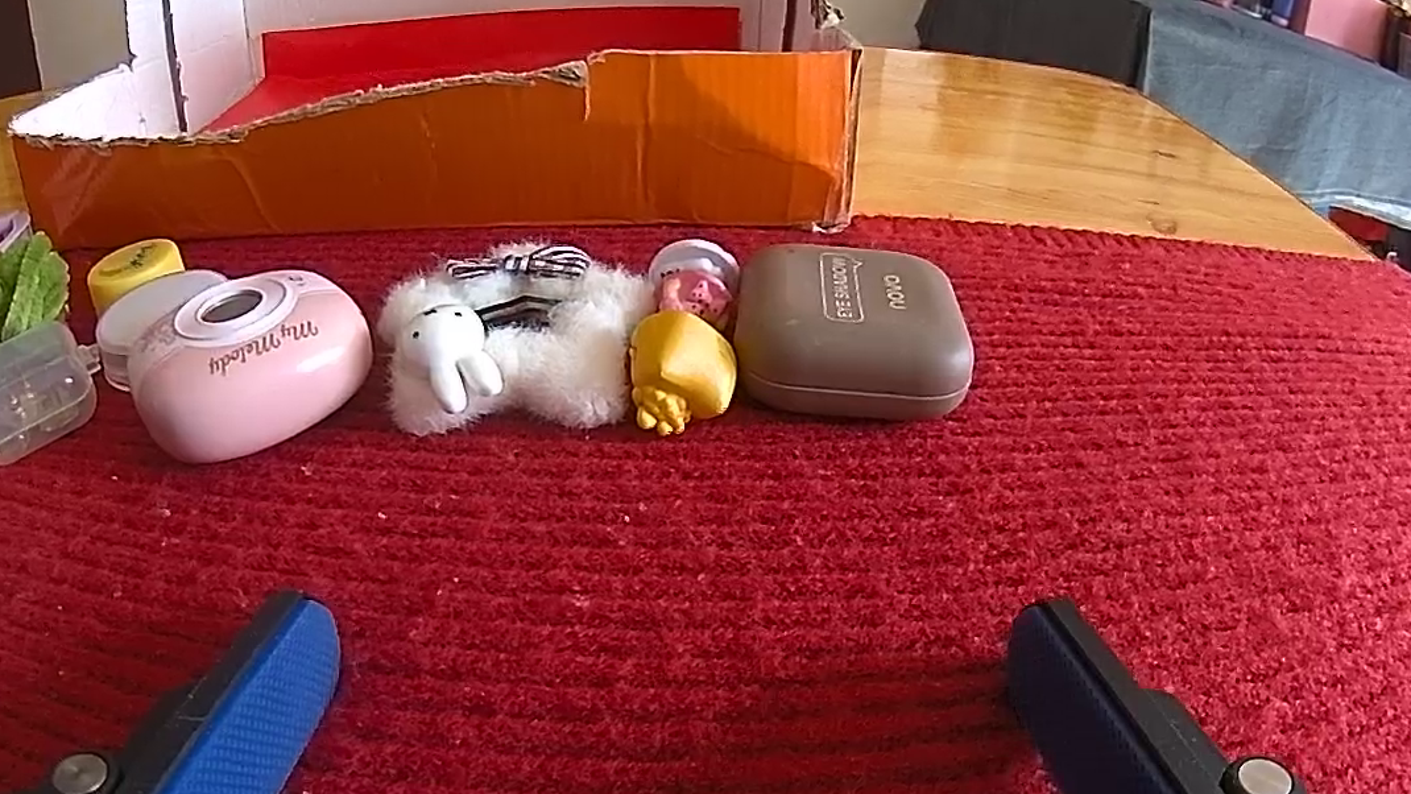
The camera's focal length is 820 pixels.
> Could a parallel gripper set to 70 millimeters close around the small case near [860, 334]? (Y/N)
Y
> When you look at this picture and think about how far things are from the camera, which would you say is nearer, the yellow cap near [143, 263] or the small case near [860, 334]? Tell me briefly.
The small case is closer.
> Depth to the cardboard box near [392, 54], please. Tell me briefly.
It's roughly 382 millimeters from the lens.
